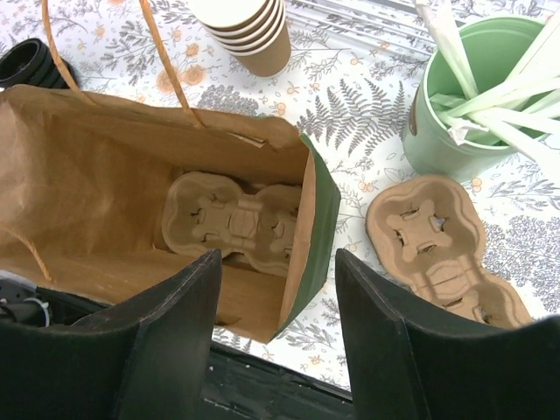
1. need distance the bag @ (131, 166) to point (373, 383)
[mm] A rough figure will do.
334 mm.
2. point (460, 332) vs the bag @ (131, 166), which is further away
The bag @ (131, 166).
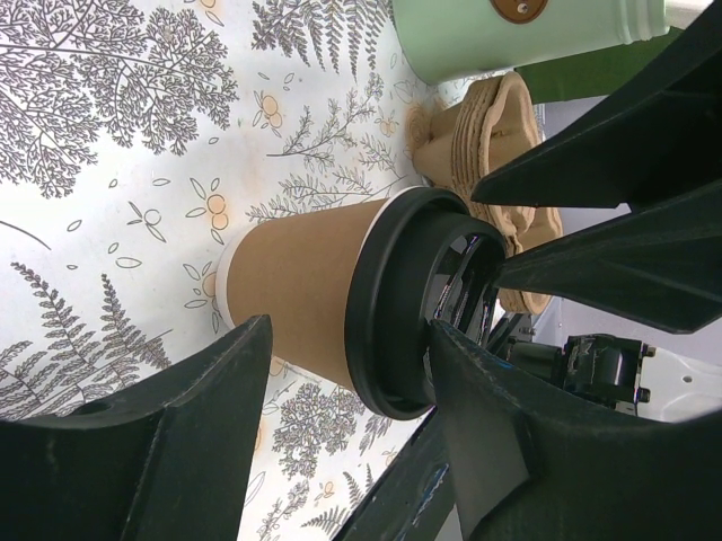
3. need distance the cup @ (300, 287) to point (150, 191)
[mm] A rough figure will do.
77 mm.
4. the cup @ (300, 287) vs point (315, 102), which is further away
Point (315, 102).
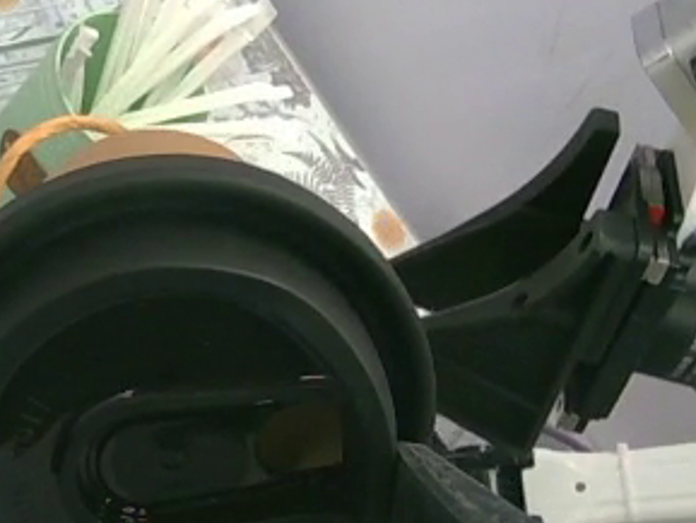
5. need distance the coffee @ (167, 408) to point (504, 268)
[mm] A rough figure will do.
294 mm.
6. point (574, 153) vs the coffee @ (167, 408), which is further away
Point (574, 153).
